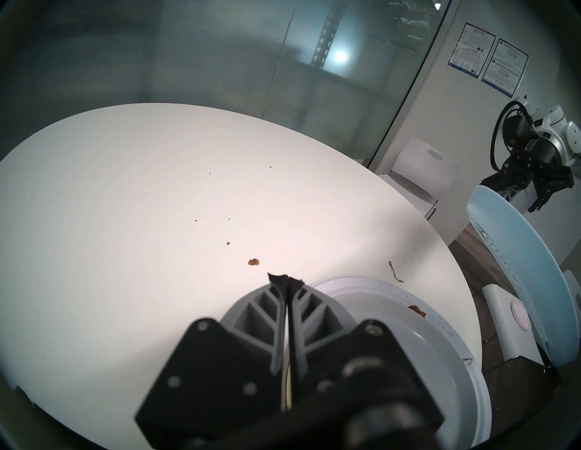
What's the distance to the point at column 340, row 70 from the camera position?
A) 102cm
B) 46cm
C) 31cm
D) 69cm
A)
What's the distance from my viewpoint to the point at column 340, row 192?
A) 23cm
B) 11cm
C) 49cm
C)
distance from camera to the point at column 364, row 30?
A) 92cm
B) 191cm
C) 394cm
A)
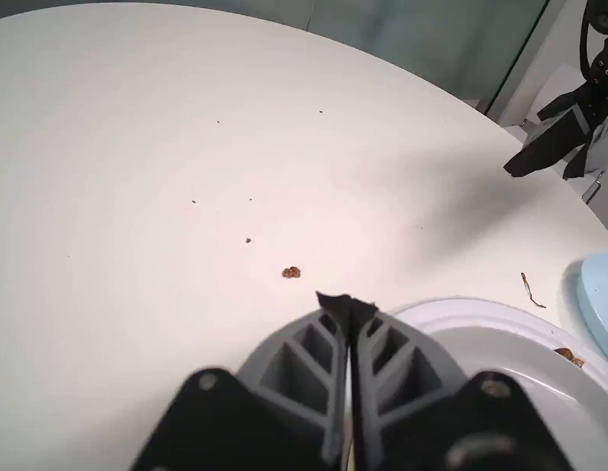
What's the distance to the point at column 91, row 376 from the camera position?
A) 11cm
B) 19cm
B)
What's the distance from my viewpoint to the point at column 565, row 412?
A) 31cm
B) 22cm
B)
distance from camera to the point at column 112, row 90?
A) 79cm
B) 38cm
B)
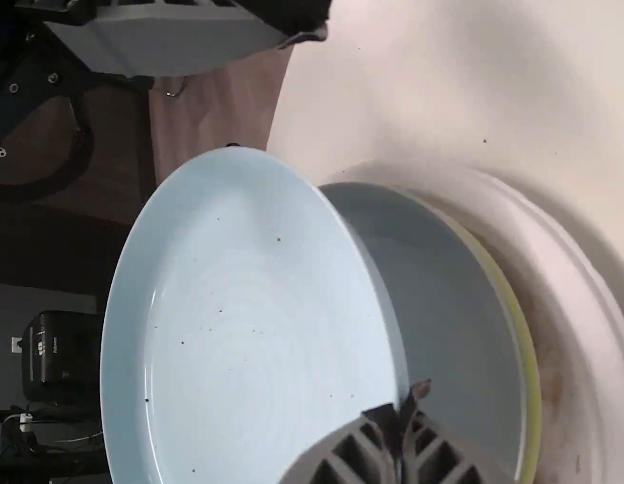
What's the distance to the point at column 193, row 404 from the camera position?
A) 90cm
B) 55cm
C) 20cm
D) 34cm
C)
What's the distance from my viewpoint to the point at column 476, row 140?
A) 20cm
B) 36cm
A)
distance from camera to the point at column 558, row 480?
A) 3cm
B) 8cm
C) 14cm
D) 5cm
C)
